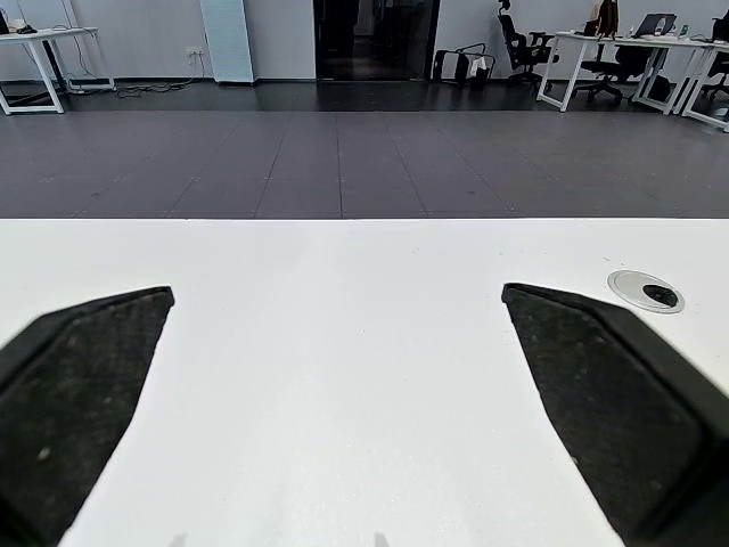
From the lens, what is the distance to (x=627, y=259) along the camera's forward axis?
37.4cm

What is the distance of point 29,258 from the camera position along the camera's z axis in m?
0.358

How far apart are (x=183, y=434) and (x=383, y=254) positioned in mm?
244

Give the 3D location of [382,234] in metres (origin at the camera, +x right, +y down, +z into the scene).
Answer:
(0.026, -0.063, 0.409)

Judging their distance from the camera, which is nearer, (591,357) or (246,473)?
(591,357)

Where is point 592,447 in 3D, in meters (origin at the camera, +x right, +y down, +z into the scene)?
(0.045, 0.031, 0.066)

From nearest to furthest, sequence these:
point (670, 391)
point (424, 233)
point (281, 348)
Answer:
point (670, 391) → point (281, 348) → point (424, 233)

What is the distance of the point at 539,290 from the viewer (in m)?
0.085

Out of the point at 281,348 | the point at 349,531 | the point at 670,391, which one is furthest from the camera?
the point at 281,348

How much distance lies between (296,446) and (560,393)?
0.551ft

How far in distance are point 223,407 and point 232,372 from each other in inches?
1.11

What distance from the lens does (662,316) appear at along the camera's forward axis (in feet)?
0.987

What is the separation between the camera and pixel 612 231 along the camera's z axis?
16.57 inches

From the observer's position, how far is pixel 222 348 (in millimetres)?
264

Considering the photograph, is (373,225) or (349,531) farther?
(373,225)

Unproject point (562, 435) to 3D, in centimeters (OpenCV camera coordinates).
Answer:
(4.4, 3.3, 7.6)

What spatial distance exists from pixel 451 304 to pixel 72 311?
0.278 meters

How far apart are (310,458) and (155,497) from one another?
0.268ft

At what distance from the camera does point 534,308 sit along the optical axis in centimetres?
8.4

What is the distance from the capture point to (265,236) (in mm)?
399

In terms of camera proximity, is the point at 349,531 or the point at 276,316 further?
the point at 276,316

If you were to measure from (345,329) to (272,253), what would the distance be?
0.459 ft

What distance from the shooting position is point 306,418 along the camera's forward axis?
21.8 centimetres
